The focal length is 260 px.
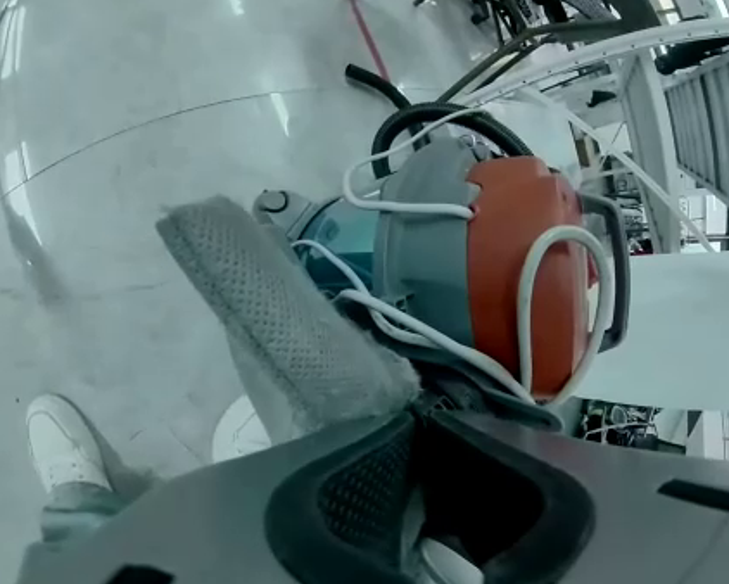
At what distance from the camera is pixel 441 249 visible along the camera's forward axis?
15.9 centimetres

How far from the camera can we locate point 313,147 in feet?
1.546

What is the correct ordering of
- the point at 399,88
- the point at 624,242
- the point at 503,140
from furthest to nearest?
the point at 399,88
the point at 503,140
the point at 624,242

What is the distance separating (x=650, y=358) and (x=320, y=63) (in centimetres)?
94.5

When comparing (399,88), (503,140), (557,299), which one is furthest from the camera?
(399,88)

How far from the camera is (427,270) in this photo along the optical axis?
0.166 meters

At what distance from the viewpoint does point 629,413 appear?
0.814 meters

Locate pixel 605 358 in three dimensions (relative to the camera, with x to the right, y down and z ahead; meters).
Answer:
(0.503, 0.149, 0.402)

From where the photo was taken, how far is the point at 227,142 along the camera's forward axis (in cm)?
38.4

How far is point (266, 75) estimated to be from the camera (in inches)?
16.05

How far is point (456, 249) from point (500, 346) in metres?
0.066

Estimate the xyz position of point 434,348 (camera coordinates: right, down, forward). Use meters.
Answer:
(0.041, 0.034, 0.150)

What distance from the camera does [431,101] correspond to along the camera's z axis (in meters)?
0.676

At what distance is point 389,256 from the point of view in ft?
0.595

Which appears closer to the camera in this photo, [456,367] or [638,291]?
[456,367]

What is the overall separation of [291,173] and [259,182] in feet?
0.198

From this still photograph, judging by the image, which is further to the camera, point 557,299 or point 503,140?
point 503,140

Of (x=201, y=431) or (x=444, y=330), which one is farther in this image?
(x=201, y=431)

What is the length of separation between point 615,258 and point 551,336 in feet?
0.352

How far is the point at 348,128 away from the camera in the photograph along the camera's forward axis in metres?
0.515

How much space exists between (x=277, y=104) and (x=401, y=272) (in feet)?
1.511

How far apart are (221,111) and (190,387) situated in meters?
0.443

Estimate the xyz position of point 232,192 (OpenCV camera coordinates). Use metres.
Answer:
(-0.217, -0.157, 0.395)
